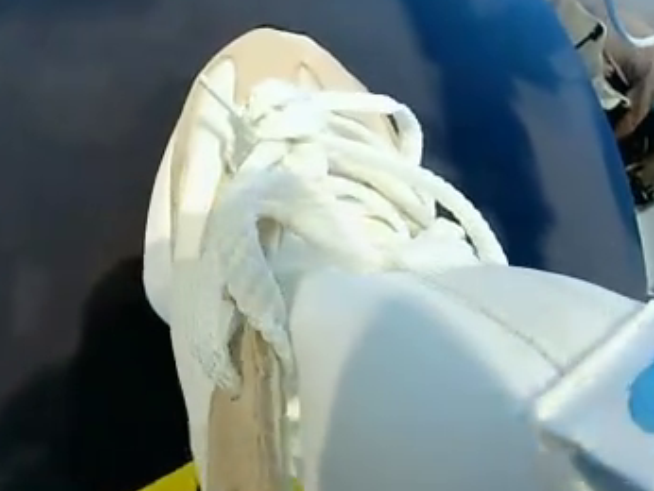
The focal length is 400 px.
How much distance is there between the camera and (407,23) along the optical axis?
10.89 inches

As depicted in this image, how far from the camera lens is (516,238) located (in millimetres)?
243

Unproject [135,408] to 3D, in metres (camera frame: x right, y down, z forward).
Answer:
(-0.073, 0.063, 0.133)

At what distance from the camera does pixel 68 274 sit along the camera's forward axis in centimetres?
13.8

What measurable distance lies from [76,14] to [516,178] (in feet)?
0.996

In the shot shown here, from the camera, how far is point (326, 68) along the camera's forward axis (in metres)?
0.131

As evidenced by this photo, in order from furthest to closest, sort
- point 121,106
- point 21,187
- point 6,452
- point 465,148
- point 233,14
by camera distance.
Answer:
1. point 465,148
2. point 233,14
3. point 121,106
4. point 21,187
5. point 6,452

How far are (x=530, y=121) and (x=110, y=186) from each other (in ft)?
1.035

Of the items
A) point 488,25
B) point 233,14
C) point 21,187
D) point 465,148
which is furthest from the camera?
point 488,25

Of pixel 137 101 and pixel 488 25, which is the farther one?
pixel 488 25

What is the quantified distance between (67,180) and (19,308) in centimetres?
6.1

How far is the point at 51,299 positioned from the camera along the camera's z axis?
0.132 m

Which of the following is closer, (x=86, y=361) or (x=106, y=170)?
(x=86, y=361)

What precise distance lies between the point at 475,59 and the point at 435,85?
7.9cm

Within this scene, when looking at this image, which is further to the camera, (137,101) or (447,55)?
(447,55)

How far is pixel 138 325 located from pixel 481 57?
0.330m

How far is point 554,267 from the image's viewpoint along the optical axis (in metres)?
0.254

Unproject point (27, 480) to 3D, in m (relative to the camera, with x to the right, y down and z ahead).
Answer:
(-0.116, 0.092, 0.105)

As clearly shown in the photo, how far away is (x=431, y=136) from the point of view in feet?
0.781

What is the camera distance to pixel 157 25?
19.4 centimetres

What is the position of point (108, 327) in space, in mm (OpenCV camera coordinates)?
(-86, 31, 139)

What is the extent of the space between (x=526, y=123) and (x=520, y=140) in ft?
0.092

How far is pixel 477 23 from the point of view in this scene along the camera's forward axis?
32.8cm
